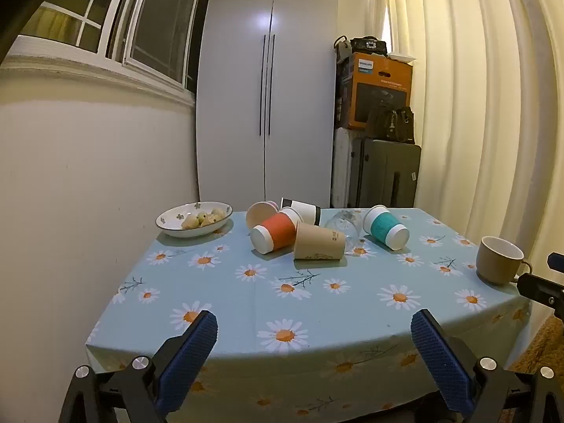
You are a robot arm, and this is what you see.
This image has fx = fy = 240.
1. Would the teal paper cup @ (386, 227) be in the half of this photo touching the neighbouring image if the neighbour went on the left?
No
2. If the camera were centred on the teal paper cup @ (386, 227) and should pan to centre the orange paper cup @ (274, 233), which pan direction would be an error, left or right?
Right
